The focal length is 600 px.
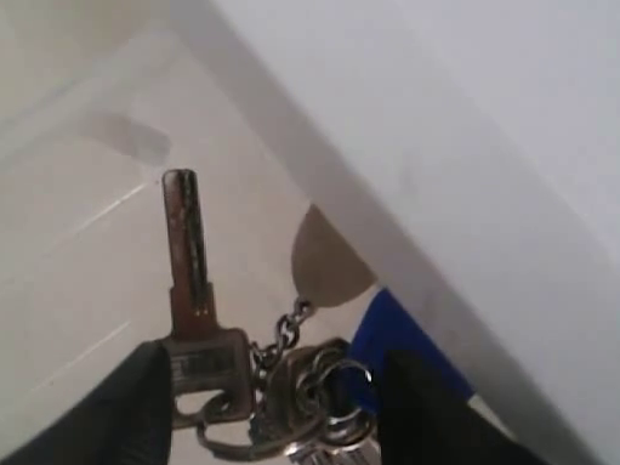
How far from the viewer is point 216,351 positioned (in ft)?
0.455

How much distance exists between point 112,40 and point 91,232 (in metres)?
0.107

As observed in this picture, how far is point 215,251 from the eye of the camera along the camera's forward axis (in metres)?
0.304

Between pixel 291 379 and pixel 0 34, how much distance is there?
267 millimetres

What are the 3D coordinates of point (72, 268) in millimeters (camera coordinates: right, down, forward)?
(-116, 18, 288)

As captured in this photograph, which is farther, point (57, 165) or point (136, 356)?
point (57, 165)

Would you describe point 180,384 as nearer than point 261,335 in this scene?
Yes

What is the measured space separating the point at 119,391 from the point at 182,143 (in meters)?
0.236

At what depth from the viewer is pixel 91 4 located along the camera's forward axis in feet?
1.057

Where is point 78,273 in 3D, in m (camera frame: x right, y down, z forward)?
(-0.113, 0.020, 0.288)

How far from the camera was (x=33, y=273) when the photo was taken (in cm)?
28.4

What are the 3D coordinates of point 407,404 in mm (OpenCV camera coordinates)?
(16, 28, 100)

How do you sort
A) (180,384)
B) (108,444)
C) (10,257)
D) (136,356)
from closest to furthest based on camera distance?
1. (108,444)
2. (136,356)
3. (180,384)
4. (10,257)

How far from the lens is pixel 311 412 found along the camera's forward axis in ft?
0.454

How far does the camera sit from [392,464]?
0.109 m

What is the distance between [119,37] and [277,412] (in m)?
0.253

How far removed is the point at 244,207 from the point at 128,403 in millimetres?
228

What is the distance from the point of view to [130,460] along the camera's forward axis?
0.089 meters

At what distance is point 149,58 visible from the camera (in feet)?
1.057

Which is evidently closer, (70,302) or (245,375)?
(245,375)

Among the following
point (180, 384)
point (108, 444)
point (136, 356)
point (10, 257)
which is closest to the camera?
point (108, 444)

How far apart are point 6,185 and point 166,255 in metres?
0.085

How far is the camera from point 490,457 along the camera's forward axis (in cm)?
8.0
